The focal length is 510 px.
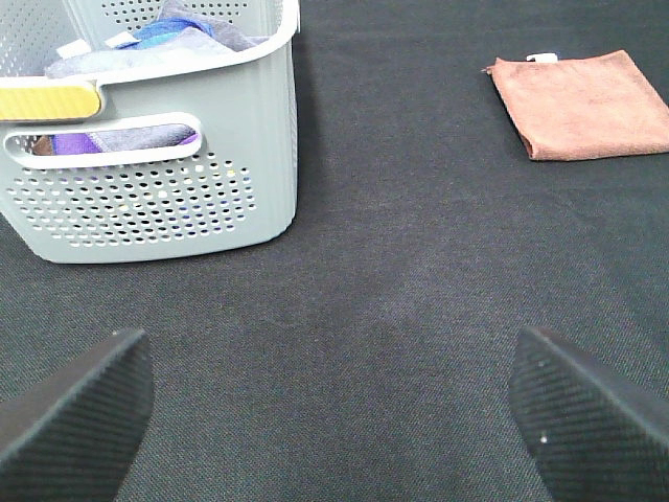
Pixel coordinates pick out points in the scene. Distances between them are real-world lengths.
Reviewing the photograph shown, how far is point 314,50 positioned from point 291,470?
18.70 inches

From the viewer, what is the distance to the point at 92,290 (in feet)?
1.352

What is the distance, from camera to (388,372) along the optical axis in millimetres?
362

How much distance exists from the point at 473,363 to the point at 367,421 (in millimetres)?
86

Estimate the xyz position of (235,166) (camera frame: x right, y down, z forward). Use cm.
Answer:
(-6.6, -4.2, 35.2)

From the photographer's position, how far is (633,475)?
77 millimetres

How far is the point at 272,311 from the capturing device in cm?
39.5

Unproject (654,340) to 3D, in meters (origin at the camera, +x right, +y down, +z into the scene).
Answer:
(0.232, 0.081, 0.376)

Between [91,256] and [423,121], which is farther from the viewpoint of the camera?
[423,121]

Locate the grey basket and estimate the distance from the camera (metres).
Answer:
[158,200], 0.365 metres

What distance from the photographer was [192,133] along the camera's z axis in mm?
392

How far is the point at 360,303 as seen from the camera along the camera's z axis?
39.7 centimetres

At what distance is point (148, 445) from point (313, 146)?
30.0 cm

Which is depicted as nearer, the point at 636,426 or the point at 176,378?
the point at 636,426

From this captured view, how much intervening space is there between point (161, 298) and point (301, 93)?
0.280 m

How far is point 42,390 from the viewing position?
85mm

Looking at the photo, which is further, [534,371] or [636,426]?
[534,371]

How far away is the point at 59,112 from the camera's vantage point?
28.8 centimetres
